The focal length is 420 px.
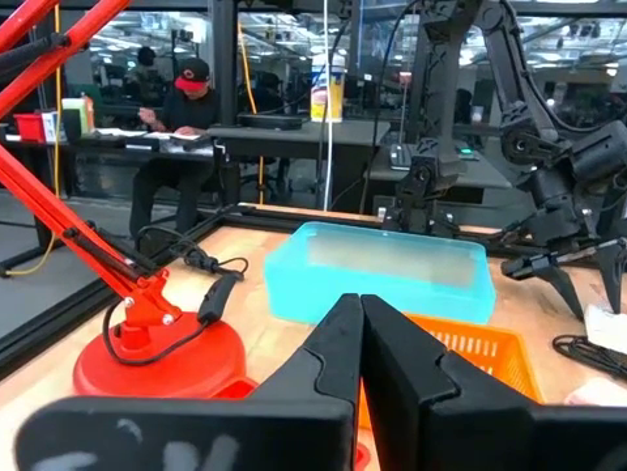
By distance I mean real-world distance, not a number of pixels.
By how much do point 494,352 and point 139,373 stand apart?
31.0 cm

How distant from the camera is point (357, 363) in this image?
69mm

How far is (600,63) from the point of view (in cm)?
305.8

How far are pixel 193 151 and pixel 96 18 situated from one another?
1.885m

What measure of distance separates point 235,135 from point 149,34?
283.1 centimetres

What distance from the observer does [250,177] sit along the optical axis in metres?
2.498

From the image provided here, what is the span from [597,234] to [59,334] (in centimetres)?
63.6

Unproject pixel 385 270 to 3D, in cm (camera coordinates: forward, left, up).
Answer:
(61.8, -10.5, -5.1)

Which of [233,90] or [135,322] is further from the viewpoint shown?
[233,90]

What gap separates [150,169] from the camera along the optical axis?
2.514 m

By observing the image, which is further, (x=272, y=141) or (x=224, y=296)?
(x=272, y=141)

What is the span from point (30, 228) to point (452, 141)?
340.1 centimetres

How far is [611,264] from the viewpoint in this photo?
503mm

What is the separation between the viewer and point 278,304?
488mm

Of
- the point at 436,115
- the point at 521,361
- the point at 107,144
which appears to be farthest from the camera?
the point at 107,144

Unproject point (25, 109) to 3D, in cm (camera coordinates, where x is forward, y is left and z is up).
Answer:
(223.7, 154.5, 67.6)

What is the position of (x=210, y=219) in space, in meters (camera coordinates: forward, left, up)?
(0.797, 0.194, 0.031)

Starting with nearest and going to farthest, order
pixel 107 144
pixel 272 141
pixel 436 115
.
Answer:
pixel 436 115 → pixel 272 141 → pixel 107 144

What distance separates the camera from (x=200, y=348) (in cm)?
38.0

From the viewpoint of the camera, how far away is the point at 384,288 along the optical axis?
1.445 ft

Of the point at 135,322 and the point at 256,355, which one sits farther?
the point at 256,355

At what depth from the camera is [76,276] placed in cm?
245.6

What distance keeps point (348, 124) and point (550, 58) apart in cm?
269.9
